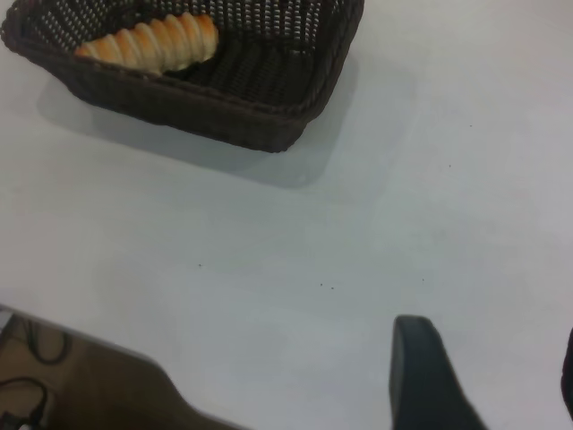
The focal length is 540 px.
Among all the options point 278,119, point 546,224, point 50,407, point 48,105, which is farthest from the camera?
point 50,407

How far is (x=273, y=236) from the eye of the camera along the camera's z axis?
485 millimetres

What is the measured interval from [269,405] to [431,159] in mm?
279

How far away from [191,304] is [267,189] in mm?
130

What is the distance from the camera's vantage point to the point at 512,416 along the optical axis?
1.343 ft

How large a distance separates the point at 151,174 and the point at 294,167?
136mm

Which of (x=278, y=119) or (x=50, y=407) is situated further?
(x=50, y=407)

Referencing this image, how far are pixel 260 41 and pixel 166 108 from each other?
6.68 inches

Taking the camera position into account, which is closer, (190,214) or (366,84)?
(190,214)

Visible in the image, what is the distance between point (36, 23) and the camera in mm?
507

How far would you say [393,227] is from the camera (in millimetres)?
491

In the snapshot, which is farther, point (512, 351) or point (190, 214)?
point (190, 214)

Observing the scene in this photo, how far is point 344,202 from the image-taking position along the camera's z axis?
0.505 meters

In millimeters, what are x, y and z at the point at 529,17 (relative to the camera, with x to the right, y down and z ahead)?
(287, -234, 635)

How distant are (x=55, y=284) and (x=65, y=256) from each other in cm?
2.6

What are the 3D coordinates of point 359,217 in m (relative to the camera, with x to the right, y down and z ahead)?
(0.071, -0.002, 0.497)

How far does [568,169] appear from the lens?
525mm

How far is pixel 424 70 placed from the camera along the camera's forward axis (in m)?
0.592

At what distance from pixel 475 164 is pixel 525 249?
96 mm

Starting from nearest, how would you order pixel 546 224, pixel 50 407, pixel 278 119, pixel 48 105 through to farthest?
pixel 278 119 → pixel 546 224 → pixel 48 105 → pixel 50 407

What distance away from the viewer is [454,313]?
0.450 meters

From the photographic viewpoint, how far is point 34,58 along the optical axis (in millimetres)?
470

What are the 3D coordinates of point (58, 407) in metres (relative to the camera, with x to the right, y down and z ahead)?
(-0.514, 0.433, 1.268)
